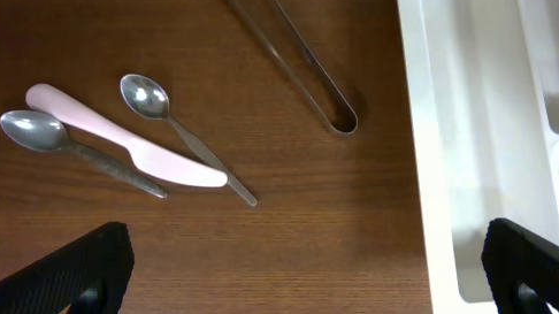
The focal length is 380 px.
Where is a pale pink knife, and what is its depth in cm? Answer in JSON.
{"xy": [157, 161], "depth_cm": 28.6}
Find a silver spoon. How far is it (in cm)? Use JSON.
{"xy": [144, 94], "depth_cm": 28.2}
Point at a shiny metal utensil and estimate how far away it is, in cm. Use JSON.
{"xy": [344, 127], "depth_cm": 29.9}
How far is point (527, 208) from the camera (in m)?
0.267
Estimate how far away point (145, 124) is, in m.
0.295
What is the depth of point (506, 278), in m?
0.086
